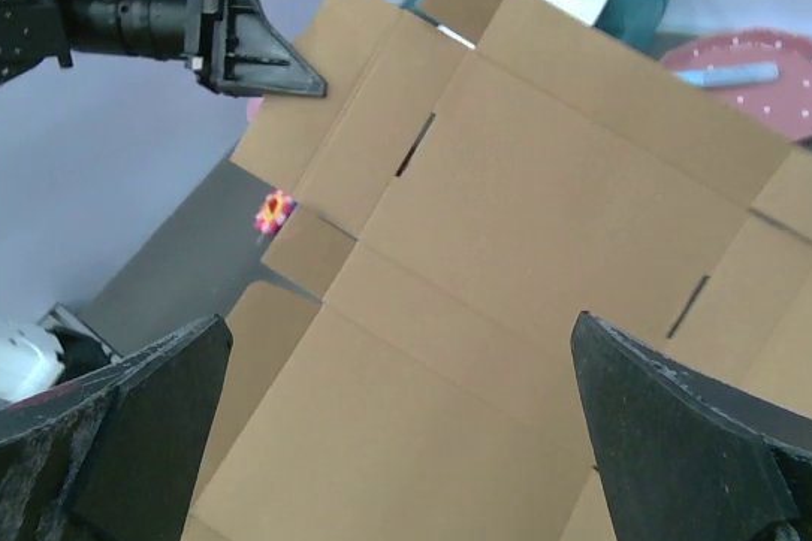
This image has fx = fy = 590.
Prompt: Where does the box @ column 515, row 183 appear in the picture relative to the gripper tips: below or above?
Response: above

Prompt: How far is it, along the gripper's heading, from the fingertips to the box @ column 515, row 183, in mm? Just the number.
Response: 256

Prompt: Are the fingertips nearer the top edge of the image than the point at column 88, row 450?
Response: yes

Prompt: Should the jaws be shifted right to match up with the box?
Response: yes

